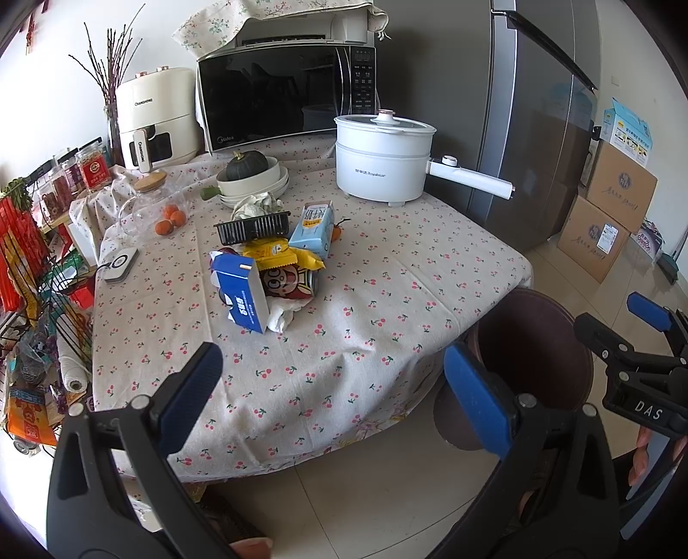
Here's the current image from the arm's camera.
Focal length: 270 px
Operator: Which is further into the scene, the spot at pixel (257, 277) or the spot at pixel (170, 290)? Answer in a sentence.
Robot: It's the spot at pixel (170, 290).
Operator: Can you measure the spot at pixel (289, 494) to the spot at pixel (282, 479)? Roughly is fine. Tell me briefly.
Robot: Close to 37 millimeters.
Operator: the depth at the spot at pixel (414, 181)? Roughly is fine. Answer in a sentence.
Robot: The spot at pixel (414, 181) sits about 538 millimeters away.
